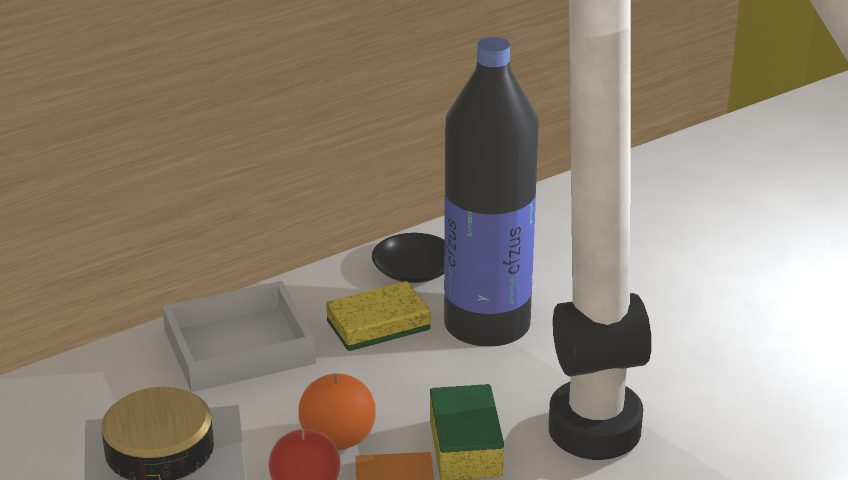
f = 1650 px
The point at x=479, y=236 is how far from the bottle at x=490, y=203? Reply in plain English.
Straight line: 0.04 m.
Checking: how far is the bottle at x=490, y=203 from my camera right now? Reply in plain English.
Looks like 1.55 m.
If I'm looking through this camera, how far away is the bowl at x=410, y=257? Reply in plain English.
Roughly 1.77 m from the viewpoint.
